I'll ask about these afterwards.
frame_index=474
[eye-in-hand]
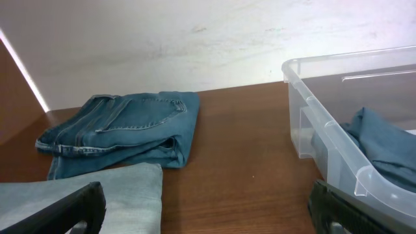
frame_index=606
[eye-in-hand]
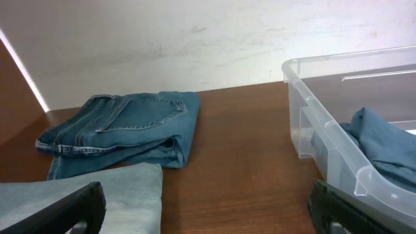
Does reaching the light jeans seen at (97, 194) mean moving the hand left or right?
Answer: left
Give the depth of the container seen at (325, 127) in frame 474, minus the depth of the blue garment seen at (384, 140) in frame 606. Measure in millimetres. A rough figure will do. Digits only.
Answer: -60
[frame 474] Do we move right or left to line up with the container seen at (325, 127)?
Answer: right
